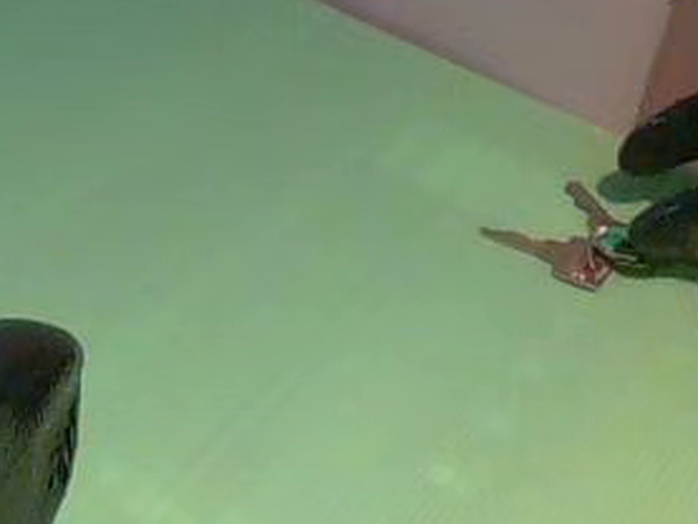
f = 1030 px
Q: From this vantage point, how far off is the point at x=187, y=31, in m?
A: 0.47
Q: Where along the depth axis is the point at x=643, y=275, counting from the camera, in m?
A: 0.39
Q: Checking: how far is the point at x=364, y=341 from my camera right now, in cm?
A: 36
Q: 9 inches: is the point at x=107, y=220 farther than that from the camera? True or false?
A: true
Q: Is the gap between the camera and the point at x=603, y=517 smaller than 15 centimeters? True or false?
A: false
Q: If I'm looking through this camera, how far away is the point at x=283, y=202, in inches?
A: 16
